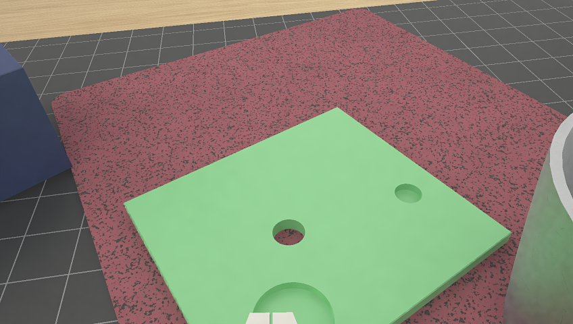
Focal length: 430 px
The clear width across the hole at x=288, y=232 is 0.018 m.
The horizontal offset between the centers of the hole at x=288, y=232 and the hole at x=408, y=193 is 0.077 m.
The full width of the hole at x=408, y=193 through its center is 0.016 m.
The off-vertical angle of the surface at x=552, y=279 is 6°.
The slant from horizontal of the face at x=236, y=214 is 0°.
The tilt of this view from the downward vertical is 48°.
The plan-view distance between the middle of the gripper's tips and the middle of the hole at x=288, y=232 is 0.084 m.
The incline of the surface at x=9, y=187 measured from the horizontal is 90°.
